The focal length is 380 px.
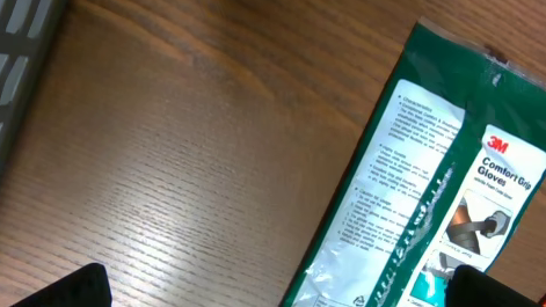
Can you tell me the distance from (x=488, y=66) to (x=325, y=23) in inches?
4.62

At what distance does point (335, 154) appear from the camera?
0.259 metres

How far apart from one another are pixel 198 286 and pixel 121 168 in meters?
0.097

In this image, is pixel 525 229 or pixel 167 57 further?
pixel 525 229

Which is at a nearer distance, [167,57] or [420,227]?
[167,57]

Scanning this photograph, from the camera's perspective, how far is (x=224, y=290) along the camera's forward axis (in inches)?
10.38

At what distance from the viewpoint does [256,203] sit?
258 millimetres

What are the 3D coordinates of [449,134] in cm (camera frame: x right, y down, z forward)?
(11.9, -1.3, 25.3)

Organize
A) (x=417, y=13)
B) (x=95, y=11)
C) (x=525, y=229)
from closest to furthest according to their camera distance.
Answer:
(x=95, y=11), (x=417, y=13), (x=525, y=229)

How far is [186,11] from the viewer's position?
236mm

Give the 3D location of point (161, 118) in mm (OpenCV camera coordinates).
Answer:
(-72, -22, 243)

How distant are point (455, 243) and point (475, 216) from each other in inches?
0.96

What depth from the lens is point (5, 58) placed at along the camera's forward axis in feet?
0.551

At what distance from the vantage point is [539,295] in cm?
29.3

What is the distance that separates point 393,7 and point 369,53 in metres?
0.035

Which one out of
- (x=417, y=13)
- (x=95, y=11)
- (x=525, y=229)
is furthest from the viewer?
(x=525, y=229)

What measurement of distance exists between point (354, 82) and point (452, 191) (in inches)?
3.98

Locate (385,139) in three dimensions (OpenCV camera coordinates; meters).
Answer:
(0.075, -0.009, 0.252)

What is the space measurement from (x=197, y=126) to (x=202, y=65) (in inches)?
1.56

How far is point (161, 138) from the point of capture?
9.65 inches

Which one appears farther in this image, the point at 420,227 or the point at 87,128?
the point at 420,227

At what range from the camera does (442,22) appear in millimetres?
254

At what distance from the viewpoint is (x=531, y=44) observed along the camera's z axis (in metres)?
0.263
